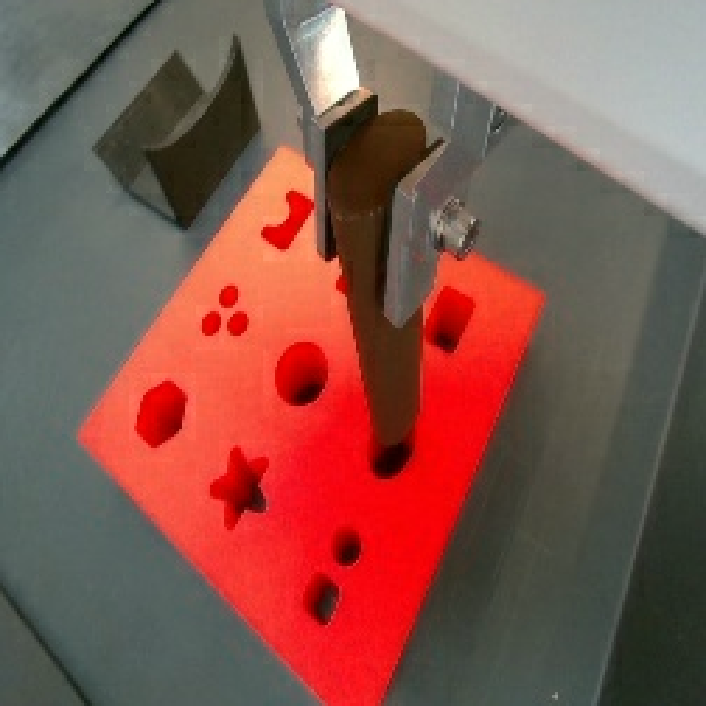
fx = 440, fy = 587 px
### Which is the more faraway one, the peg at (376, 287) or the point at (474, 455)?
The point at (474, 455)

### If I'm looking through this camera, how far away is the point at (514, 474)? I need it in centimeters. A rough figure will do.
Roughly 30 cm

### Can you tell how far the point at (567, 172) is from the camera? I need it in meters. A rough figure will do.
Roughly 0.39 m

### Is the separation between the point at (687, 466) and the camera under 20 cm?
No

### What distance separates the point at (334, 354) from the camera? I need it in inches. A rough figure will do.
Roughly 12 in

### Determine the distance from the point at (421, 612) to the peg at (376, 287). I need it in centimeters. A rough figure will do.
Roughly 20 cm

